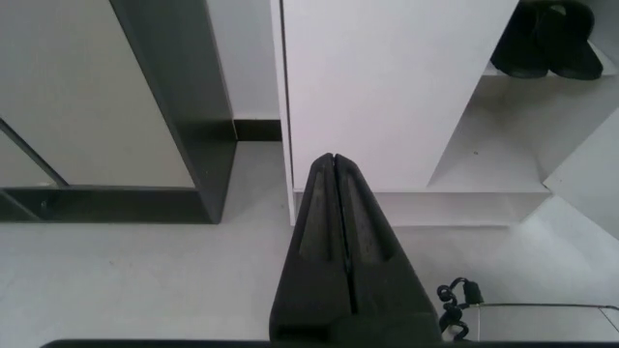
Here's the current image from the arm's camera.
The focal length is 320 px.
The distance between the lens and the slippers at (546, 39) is 495 mm.
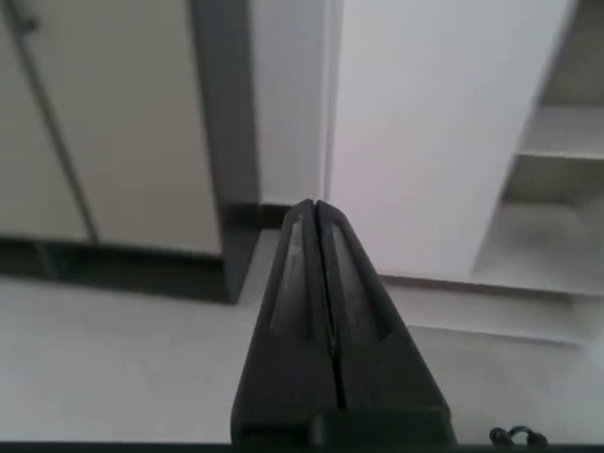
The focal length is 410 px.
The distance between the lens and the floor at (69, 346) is 777 mm.
